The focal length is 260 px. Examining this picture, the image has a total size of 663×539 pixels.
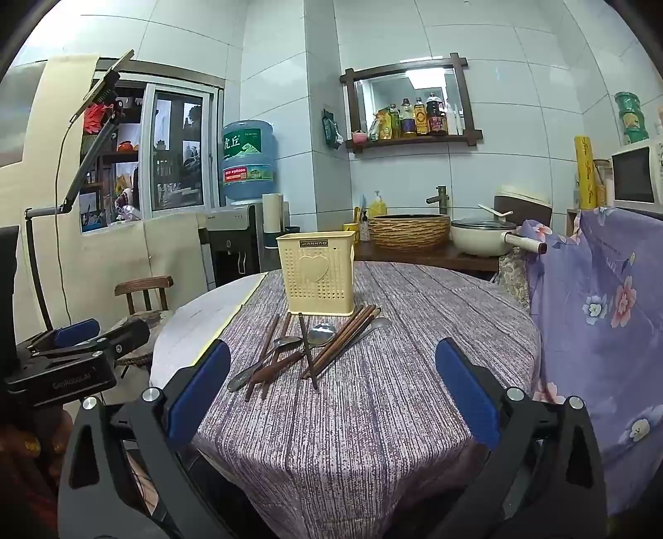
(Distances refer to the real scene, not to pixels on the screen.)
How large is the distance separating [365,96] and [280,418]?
5.319ft

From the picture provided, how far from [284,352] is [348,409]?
0.154 meters

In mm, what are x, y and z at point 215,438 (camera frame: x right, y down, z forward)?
(-119, 174, 197)

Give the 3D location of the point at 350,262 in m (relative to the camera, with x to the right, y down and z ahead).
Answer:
(0.032, -0.009, 0.464)

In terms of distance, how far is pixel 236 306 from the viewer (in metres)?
0.557

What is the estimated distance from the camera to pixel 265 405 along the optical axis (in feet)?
0.830

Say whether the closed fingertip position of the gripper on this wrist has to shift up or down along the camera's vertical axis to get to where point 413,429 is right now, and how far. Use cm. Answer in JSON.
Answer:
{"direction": "down", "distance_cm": 12.1}

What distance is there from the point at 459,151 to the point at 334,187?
716mm

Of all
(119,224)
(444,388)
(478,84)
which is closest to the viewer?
(444,388)

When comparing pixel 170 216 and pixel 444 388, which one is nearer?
pixel 444 388

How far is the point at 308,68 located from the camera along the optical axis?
1009 millimetres

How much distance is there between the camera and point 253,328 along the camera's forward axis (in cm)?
44.6

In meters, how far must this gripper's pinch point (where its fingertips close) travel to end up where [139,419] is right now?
0.100

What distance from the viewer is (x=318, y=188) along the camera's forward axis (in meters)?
1.193

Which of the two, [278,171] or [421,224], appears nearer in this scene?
[421,224]

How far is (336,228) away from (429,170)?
0.606 m

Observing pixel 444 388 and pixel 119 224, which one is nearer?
pixel 444 388

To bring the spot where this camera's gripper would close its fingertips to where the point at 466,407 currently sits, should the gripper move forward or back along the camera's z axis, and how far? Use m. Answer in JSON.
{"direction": "back", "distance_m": 0.050}

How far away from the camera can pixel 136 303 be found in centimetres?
80.8

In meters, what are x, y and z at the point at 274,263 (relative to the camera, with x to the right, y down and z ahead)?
(-0.267, -0.020, 1.159)

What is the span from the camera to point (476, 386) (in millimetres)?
76

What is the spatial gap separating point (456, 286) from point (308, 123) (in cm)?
98.3

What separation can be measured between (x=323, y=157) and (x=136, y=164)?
1.000m

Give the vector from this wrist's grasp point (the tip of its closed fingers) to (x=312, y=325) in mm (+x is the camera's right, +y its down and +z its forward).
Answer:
(-38, 68, 322)

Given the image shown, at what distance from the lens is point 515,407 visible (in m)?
0.058

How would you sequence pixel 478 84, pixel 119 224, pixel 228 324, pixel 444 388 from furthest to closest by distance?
pixel 478 84 > pixel 119 224 > pixel 228 324 > pixel 444 388

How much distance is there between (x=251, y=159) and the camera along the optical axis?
1.043 m
